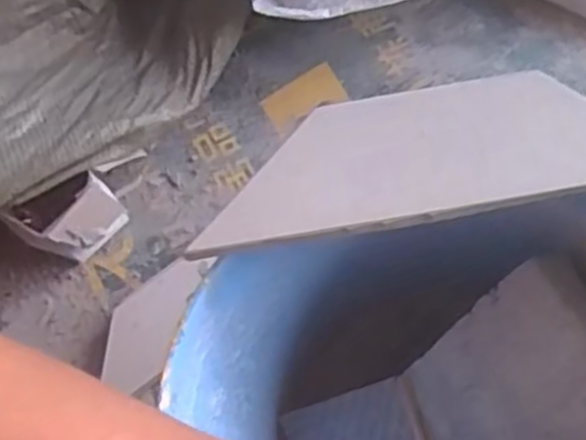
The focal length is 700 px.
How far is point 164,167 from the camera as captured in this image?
0.61 meters

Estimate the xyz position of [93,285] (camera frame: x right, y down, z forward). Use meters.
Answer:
(-0.150, 0.053, 0.584)

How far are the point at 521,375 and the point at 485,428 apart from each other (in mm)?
37

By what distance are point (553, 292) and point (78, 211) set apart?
35.9cm

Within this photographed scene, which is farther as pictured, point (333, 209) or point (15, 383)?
point (333, 209)

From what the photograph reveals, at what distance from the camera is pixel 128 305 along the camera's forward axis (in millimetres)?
544

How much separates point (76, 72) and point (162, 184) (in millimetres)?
105

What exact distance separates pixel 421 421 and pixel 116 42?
1.372 feet

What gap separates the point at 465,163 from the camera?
0.29 metres

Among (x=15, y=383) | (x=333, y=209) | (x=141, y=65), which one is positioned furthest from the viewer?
(x=141, y=65)

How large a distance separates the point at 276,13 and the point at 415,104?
268 millimetres

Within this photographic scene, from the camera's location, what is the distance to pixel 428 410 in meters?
0.37

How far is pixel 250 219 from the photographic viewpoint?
29.9 cm

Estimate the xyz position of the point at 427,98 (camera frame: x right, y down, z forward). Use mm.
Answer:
(60, -53, 309)

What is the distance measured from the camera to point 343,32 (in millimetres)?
623

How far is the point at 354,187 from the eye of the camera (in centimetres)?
29.9

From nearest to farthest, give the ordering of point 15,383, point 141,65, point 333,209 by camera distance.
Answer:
point 15,383, point 333,209, point 141,65

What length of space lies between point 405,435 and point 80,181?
31.3cm

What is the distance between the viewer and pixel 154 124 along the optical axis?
559 millimetres

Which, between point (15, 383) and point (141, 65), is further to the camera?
point (141, 65)

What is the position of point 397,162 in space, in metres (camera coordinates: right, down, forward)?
(0.045, -0.025, 0.301)

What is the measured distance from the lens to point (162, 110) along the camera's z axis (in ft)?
1.85
